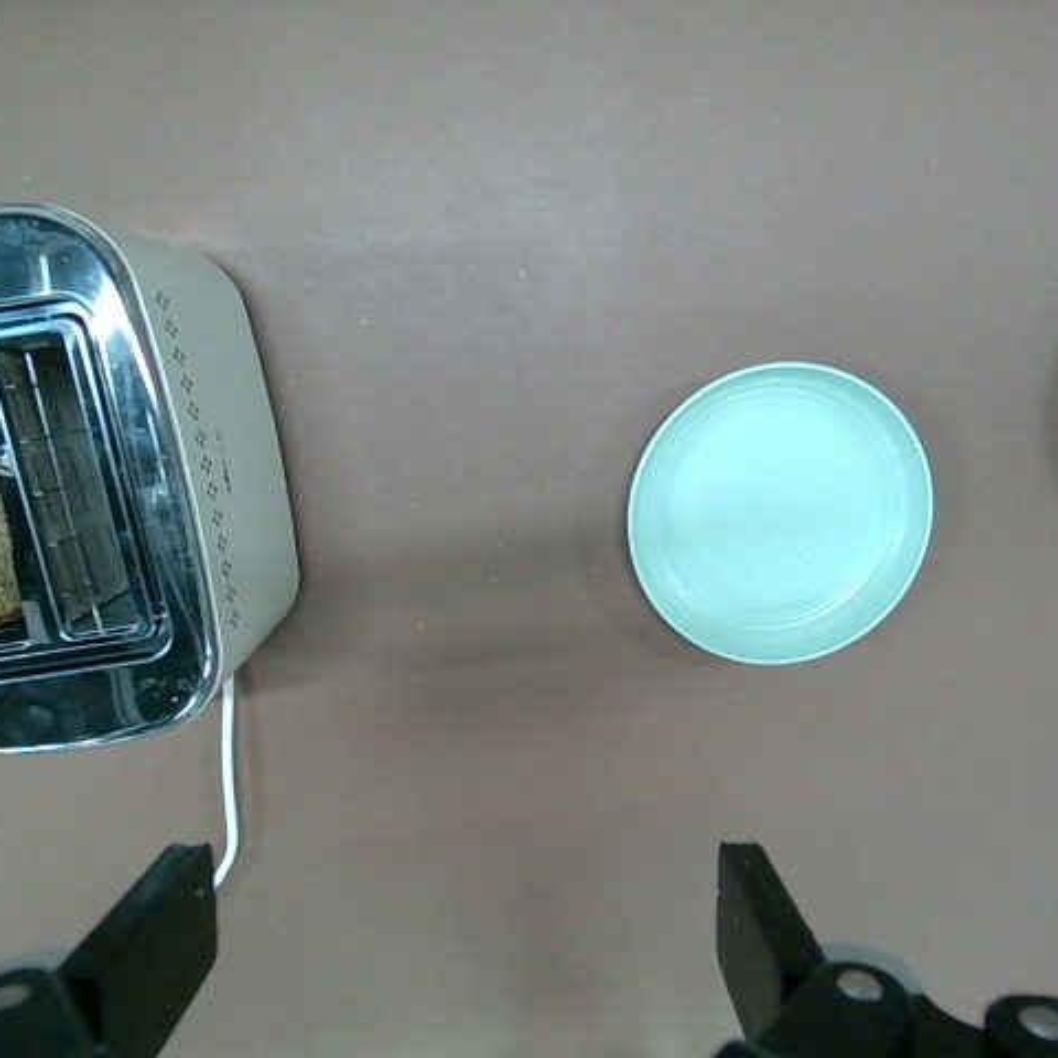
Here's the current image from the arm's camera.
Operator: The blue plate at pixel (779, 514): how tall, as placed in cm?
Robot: approx. 1.7 cm
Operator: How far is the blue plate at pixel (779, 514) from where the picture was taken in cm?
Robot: approx. 57.1 cm
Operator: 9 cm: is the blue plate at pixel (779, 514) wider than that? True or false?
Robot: true
